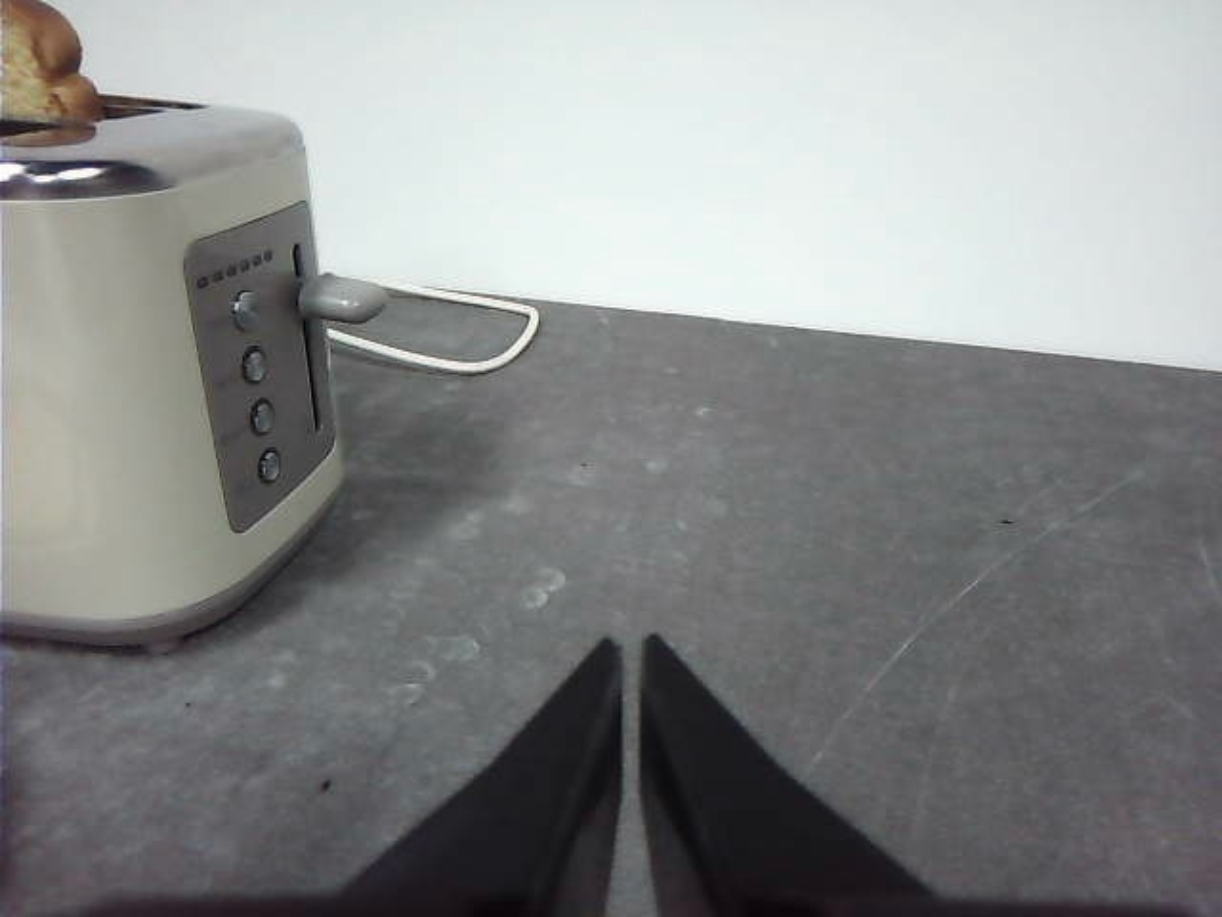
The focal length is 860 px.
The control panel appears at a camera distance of 323 millimetres.
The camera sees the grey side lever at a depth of 339 millimetres.
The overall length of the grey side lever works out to 32 millimetres.
